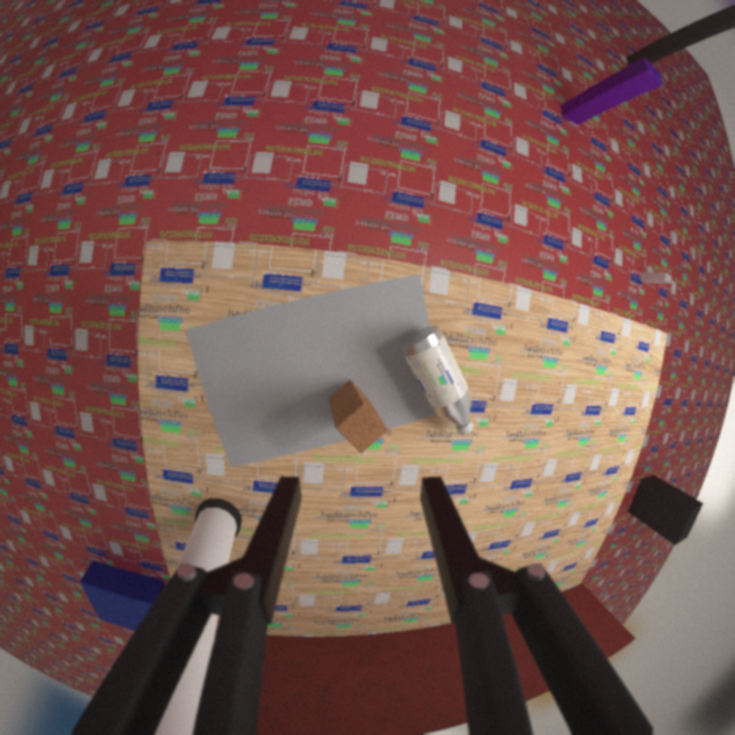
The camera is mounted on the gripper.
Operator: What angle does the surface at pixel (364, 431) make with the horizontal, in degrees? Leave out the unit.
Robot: 0
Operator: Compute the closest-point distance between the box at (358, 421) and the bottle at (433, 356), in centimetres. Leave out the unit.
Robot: 8
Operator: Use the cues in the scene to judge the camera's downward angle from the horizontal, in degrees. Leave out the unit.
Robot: 75
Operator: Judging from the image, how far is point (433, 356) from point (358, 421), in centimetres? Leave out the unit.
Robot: 15
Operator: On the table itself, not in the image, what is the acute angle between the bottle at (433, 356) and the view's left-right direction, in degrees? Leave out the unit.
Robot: 60
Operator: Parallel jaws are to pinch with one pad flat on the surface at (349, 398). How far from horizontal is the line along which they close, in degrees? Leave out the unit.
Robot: 0
